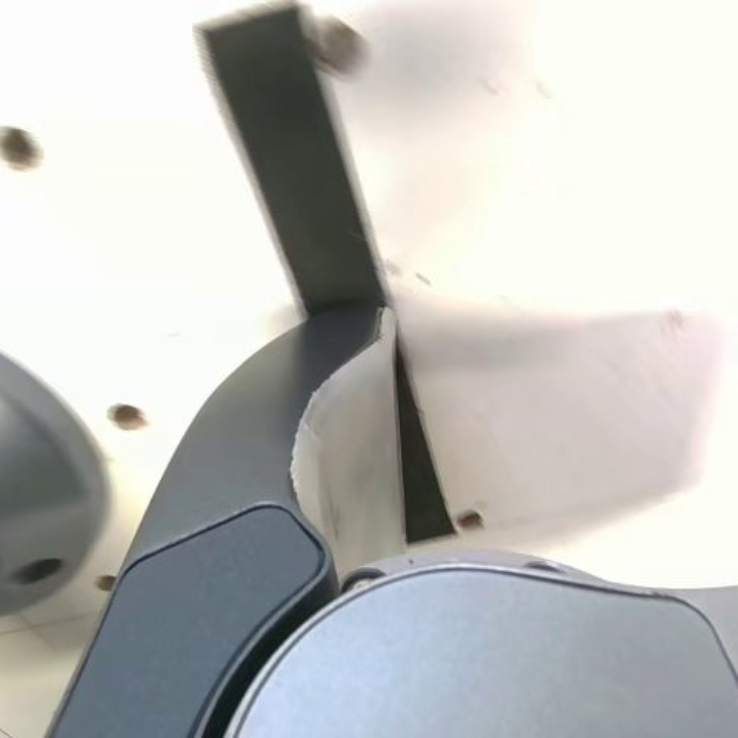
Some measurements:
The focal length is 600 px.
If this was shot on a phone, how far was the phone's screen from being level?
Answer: approximately 35°
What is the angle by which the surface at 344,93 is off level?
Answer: approximately 0°
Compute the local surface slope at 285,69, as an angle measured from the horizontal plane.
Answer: approximately 1°
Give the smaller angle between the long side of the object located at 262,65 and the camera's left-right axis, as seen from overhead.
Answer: approximately 74°
